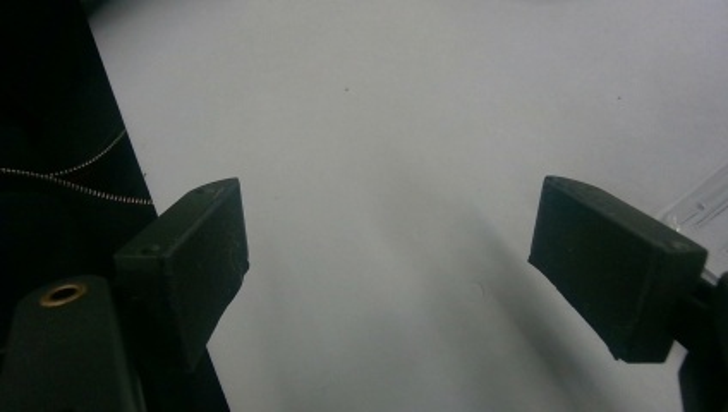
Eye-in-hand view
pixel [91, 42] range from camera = 29.0 centimetres
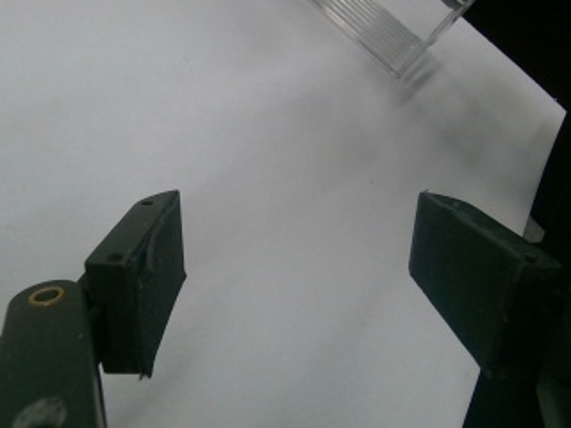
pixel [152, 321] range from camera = 7.8 centimetres
